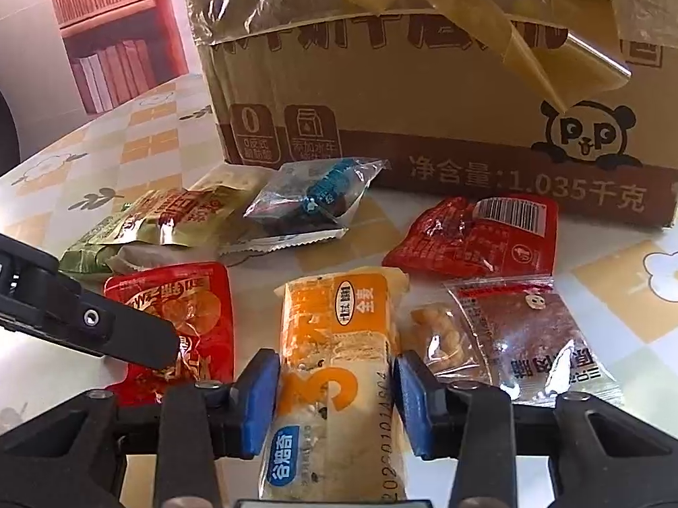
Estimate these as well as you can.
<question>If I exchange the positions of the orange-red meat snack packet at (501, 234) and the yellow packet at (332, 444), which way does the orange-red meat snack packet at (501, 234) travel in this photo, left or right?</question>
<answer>left</answer>
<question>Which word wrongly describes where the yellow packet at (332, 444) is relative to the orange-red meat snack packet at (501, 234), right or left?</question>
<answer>right</answer>
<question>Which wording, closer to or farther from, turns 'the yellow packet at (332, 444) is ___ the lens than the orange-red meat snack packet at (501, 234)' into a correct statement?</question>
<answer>closer to</answer>
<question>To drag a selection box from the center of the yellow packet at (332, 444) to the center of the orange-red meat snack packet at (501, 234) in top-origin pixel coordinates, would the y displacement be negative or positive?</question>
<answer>negative</answer>
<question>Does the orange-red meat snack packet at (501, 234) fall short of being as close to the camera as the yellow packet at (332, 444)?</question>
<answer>yes</answer>
